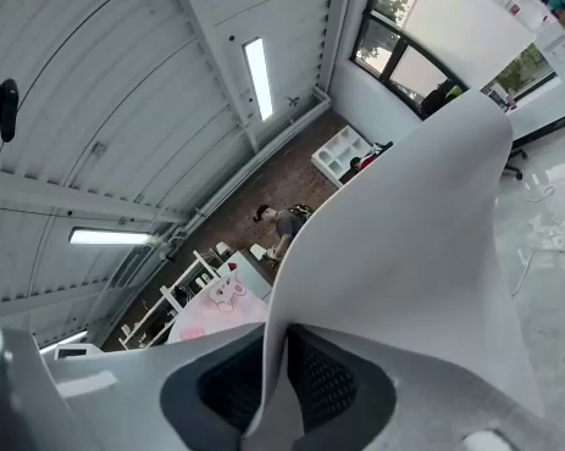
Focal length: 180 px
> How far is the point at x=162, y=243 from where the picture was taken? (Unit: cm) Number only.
300.0
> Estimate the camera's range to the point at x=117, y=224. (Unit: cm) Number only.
210.4
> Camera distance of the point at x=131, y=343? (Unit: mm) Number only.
2828
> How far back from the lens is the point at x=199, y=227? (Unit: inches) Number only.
136.2
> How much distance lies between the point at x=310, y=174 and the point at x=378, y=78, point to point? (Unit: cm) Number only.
204.1
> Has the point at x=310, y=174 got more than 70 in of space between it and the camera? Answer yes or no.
yes
